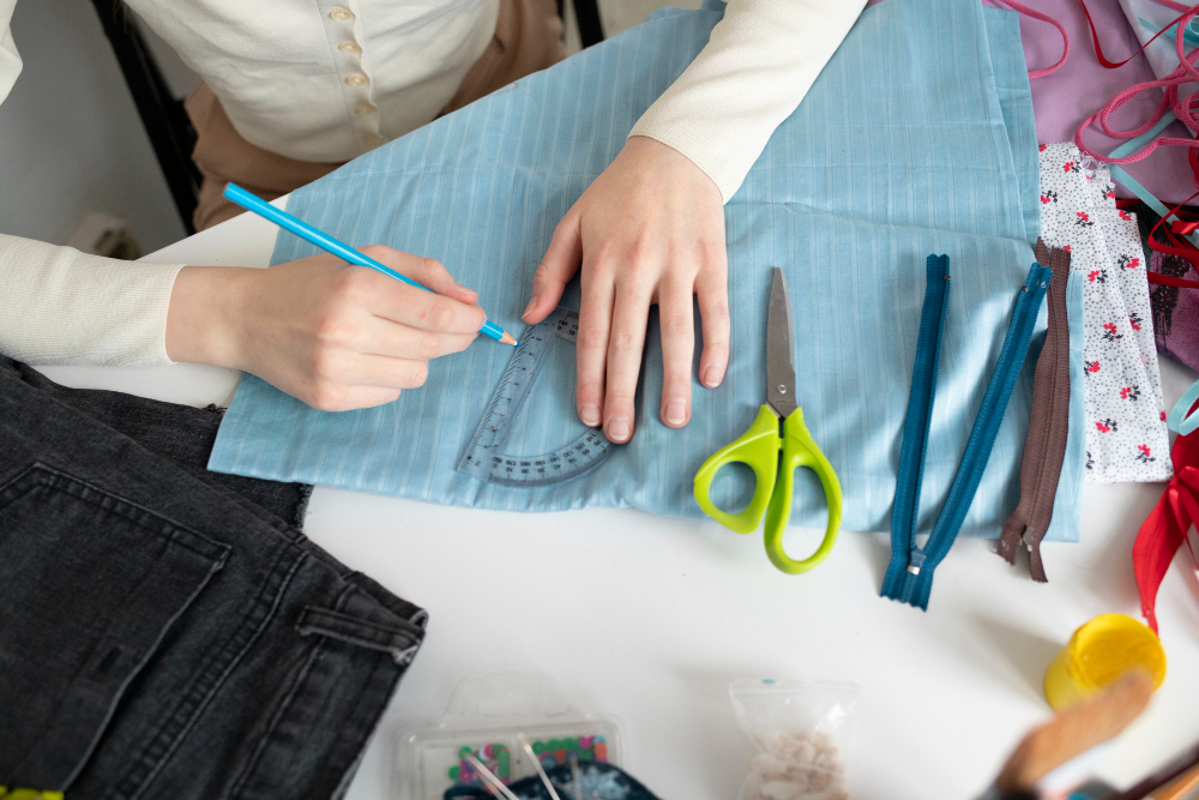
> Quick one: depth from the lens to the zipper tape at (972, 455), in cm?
48.7 centimetres from the camera.
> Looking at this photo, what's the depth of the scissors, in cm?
I'd say 48.4 centimetres.
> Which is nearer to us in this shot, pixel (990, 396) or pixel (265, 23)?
I'd say pixel (990, 396).
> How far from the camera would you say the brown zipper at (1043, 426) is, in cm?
49.1 centimetres, roughly.
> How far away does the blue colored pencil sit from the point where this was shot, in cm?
Depth: 49.8 centimetres.
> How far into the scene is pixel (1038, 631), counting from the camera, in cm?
Estimated at 46.7 centimetres.
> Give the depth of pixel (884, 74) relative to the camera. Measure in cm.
Maybe 63.2 centimetres.
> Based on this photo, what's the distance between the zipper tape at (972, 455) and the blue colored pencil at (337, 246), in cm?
About 36.8 centimetres.
